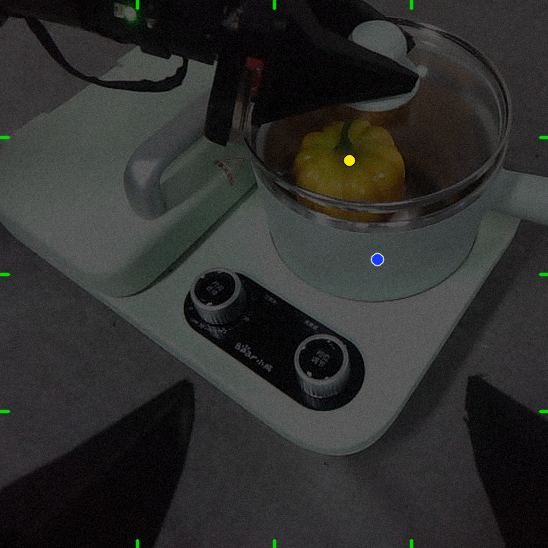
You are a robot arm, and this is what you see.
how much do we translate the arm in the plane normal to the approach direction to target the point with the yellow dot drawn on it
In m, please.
Right: 0.015 metres / up: 0.017 metres

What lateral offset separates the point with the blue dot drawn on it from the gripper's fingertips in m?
Right: 0.029 metres

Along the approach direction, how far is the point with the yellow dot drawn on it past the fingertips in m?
0.246 metres

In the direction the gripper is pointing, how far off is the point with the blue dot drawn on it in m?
0.180 metres

